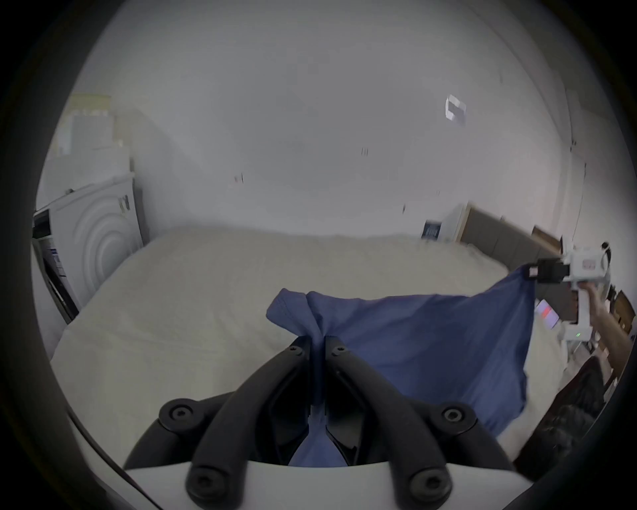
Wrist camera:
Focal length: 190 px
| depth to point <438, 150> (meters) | 0.958 |
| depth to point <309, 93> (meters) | 0.705 |
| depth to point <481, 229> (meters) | 0.999 |
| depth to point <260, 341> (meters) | 0.367 |
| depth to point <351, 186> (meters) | 0.985 |
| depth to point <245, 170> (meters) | 0.839 |
